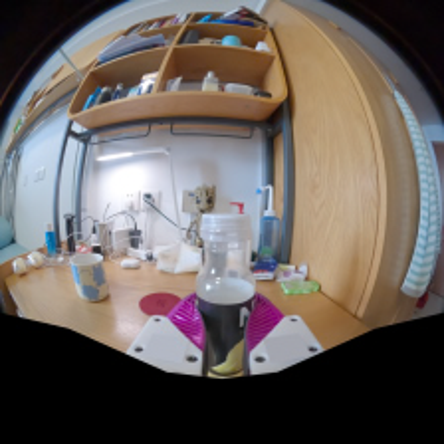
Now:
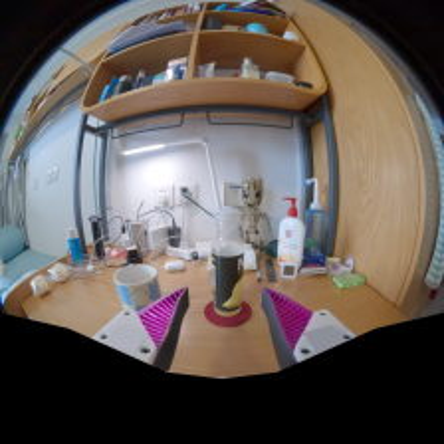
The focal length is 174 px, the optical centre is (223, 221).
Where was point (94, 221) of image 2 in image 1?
[68, 218]
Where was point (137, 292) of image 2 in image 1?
[84, 272]
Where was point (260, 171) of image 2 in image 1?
[220, 180]
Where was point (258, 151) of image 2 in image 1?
[219, 161]
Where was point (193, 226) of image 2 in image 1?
[154, 231]
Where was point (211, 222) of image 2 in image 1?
[170, 228]
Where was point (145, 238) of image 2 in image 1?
[109, 238]
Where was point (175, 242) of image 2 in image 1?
[135, 244]
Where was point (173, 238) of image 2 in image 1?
[133, 239]
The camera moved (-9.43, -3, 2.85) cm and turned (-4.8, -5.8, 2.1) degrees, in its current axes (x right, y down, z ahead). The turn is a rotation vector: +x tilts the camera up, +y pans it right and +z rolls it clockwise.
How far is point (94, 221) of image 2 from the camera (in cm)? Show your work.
Match in image 1: (68, 218)
Lens distortion: too large to triangulate
Depth by eye ~ 47.1 cm
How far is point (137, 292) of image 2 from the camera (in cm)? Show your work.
Match in image 1: (84, 272)
Lens distortion: too large to triangulate
Depth by eye ~ 23.5 cm
